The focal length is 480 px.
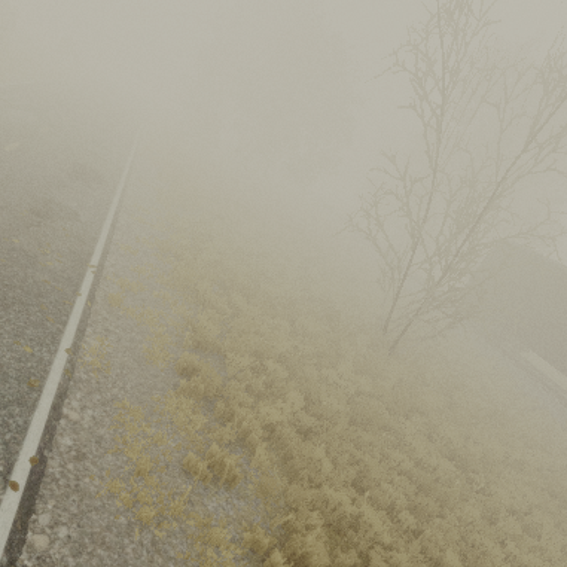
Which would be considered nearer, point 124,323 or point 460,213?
point 124,323

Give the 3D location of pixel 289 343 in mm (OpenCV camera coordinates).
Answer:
(96, 1648, 12871)

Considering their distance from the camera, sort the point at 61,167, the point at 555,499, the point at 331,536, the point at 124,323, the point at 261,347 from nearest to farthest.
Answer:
the point at 331,536
the point at 124,323
the point at 261,347
the point at 555,499
the point at 61,167

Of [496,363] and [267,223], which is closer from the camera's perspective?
[496,363]

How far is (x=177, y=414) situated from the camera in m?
7.33

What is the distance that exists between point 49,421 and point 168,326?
177 inches

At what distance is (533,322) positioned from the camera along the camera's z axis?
23804 millimetres

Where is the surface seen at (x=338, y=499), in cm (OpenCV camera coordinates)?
(82, 336, 727)

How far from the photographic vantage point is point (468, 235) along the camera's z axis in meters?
15.8

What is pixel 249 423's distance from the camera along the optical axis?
813 cm

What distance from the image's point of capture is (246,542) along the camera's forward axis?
583 centimetres

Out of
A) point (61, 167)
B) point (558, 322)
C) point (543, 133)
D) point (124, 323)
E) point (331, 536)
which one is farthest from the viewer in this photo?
point (543, 133)

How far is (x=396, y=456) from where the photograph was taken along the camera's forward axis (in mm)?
9847

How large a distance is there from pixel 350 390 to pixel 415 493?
110 inches

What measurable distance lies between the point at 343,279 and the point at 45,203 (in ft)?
47.0

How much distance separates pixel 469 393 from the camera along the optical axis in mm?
17640

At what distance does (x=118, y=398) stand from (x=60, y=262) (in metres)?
4.05

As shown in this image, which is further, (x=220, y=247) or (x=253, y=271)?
(x=220, y=247)

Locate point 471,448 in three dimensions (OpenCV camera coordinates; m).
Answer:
(4.65, 4.22, 12.31)

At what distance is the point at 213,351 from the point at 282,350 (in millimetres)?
1975

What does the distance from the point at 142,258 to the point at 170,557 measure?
9215mm

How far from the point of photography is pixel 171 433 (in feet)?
23.2
